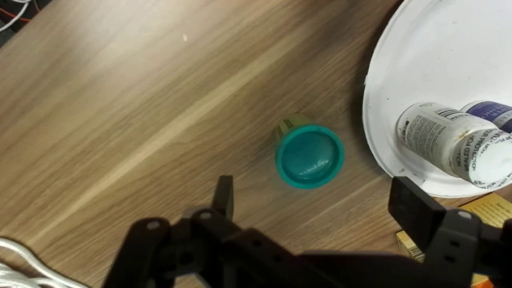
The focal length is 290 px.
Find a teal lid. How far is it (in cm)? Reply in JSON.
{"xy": [310, 153], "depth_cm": 21.9}
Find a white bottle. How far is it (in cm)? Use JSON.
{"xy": [440, 131], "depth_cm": 22.1}
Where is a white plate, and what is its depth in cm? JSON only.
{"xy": [441, 59], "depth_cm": 25.0}
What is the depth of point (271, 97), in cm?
25.2
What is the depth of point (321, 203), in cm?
29.9
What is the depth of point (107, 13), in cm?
21.7
